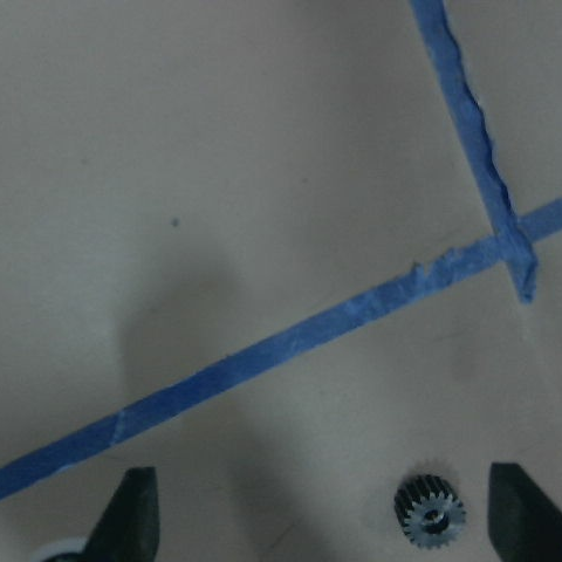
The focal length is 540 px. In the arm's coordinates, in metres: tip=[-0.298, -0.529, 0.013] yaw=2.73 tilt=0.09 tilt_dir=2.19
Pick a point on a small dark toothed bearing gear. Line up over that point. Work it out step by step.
Small dark toothed bearing gear: pixel (431, 514)
Going straight down, the gripper lands at: (309, 445)
Gap right in the image ~ 0.040 m
Gap up in the image ~ -0.025 m
Image right, in the arm's axes = (cos(yaw), sin(yaw)) = (cos(2.73), sin(2.73)) = (-0.916, 0.400)
Image up, in the arm's axes = (-sin(yaw), cos(yaw)) = (-0.400, -0.916)
Move = gap right * image right + gap up * image up = 0.040 * (-0.916, 0.400) + (-0.025) * (-0.400, -0.916) = (-0.027, 0.039) m
Goal = tip + move = (-0.298, -0.529) + (-0.027, 0.039) = (-0.325, -0.490) m
Length of the move = sqrt((-0.027)**2 + 0.039**2) = 0.047 m
Lined up before the move (within 0.02 m)? 0.047 >= 0.02, so no
